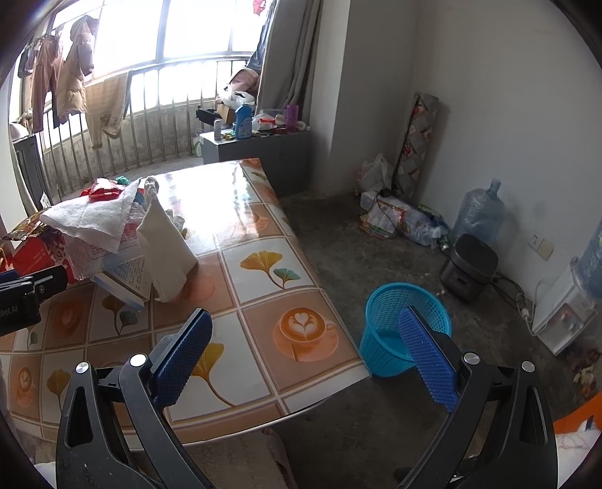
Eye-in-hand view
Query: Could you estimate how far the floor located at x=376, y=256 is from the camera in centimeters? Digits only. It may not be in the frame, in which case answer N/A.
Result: 104.3
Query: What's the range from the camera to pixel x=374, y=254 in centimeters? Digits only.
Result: 105.1
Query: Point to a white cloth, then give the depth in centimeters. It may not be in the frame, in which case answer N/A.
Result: x=166, y=248, 20.4 cm
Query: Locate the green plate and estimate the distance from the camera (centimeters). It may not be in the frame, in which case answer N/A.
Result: N/A
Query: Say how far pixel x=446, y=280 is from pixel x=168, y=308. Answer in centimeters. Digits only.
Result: 102.2
